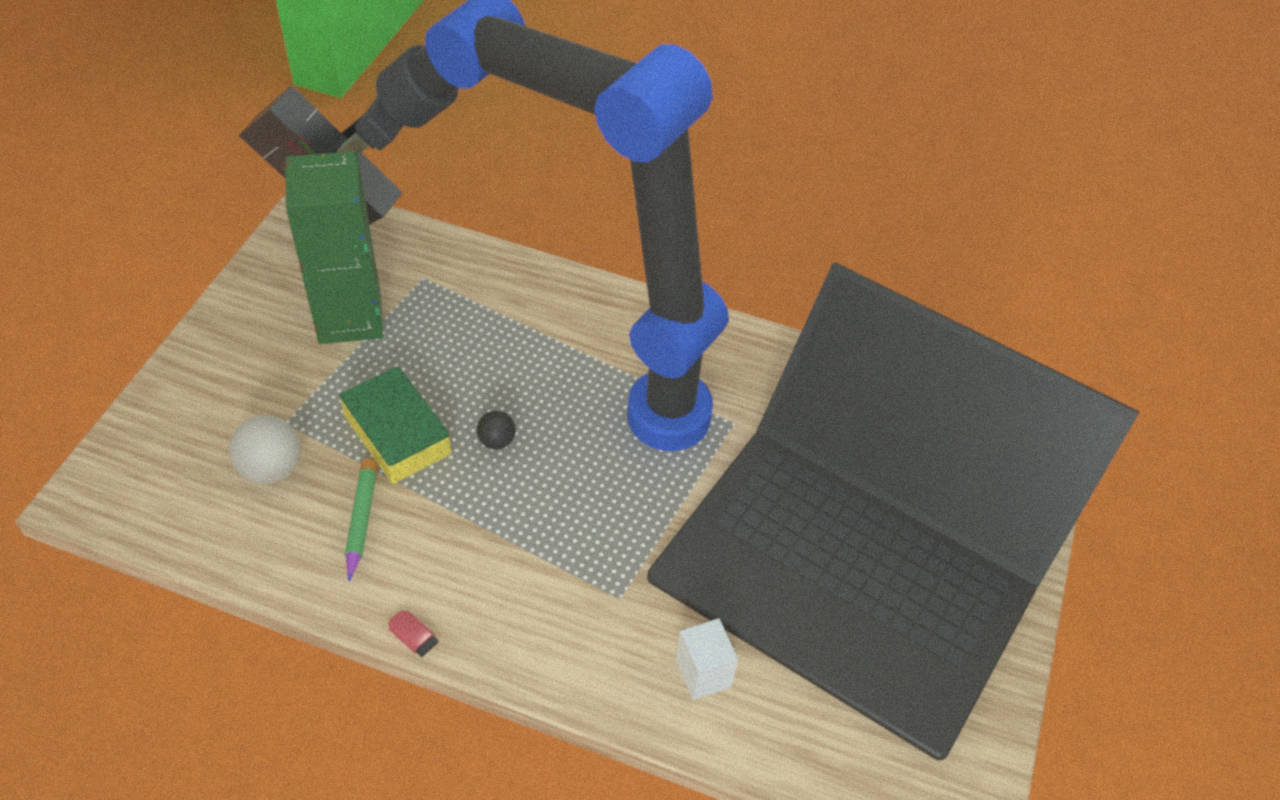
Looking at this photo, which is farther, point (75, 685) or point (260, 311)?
point (75, 685)

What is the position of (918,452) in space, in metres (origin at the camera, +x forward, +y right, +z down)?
(1.191, 0.271, 0.051)

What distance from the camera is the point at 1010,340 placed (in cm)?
230.7

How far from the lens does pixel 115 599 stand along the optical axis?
1.88 meters

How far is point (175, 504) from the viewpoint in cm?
118.6

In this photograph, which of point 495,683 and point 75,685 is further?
point 75,685

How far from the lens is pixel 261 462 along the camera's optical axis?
1159 millimetres

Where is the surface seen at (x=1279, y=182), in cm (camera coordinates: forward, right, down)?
(262.9, 137.5, -46.8)

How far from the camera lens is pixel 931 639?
1123 mm

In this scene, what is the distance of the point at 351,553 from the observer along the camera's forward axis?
3.754 feet

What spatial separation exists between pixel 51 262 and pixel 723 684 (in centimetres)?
177.4

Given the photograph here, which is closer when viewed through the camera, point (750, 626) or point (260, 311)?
point (750, 626)

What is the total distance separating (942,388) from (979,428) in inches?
2.01

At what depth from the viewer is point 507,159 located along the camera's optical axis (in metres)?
2.55

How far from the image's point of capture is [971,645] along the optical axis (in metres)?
1.12

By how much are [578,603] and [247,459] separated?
1.123 ft

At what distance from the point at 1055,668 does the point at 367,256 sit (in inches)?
49.70
